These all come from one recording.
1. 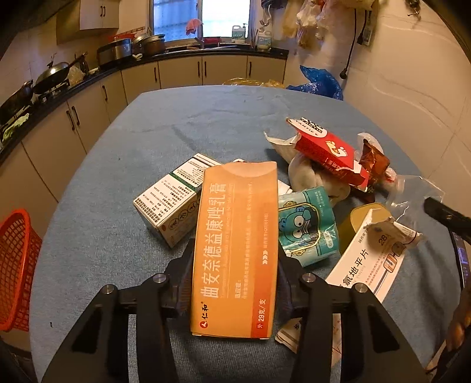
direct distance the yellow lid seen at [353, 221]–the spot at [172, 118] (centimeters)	31.7
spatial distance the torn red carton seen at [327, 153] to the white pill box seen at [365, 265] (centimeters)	9.1
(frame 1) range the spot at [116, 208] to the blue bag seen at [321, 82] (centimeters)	93.8
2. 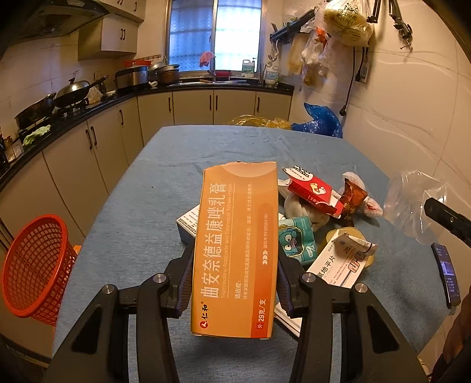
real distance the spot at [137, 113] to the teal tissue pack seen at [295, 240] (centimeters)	173.6
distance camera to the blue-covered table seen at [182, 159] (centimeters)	37.5
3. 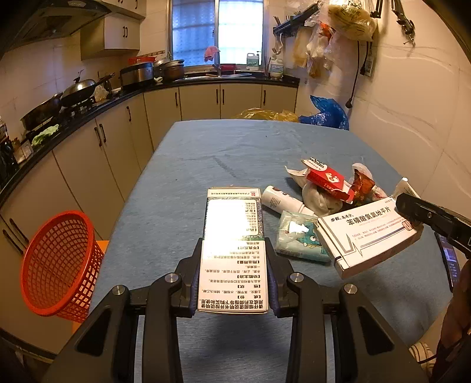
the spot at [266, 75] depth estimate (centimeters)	164.4
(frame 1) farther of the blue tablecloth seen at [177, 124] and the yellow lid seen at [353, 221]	blue tablecloth
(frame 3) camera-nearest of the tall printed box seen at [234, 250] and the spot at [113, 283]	tall printed box seen at [234, 250]
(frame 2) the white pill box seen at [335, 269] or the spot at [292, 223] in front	white pill box seen at [335, 269]
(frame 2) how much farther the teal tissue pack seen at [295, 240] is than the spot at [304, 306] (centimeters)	12.4
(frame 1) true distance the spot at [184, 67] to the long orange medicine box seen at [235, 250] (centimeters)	156.9
